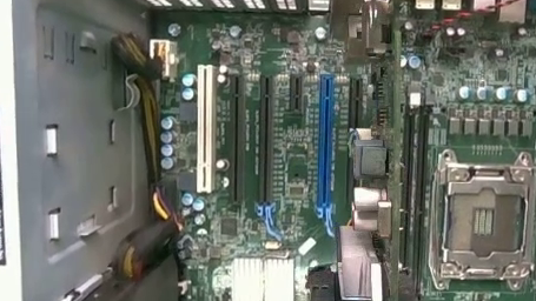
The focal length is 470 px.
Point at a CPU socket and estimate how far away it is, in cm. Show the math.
Position in the image: (481, 202)
Edges: (480, 279), (484, 165)
Size in pixels = sqrt((484 - 480)**2 + (279 - 165)**2) = 114 px
True size ~ 8.3 cm
Depth = focal length * true size / size in pixels = 470 * 8.3 / 114 = 34.2 cm
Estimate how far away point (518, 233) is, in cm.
33.6
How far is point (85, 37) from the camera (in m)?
0.23
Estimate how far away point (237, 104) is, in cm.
31.7
